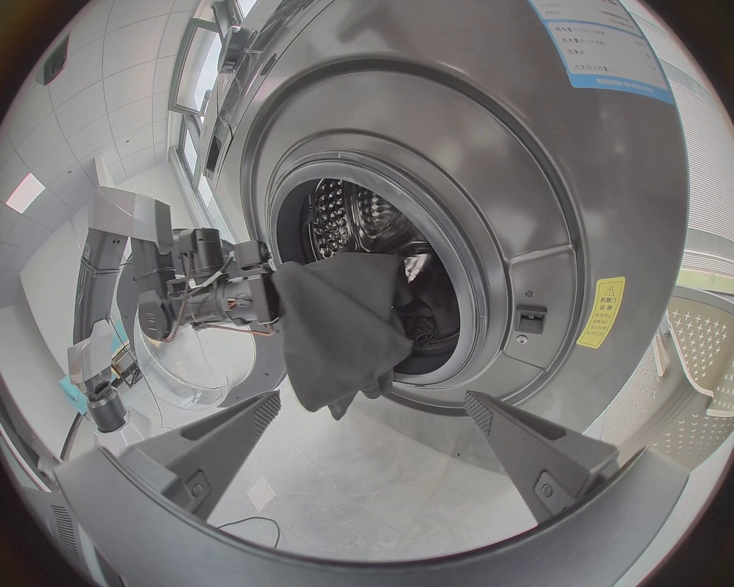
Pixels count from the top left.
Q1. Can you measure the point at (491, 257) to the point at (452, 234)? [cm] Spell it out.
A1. three centimetres

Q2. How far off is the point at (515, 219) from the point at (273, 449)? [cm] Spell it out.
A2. eighty-three centimetres

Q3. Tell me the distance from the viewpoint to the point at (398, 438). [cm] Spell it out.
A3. forty-seven centimetres

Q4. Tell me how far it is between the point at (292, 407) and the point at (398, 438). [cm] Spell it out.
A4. forty-four centimetres

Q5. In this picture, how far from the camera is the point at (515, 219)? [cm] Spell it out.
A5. nine centimetres

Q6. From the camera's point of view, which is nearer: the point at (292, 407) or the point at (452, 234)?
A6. the point at (452, 234)

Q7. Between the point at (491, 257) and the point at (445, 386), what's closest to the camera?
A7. the point at (491, 257)

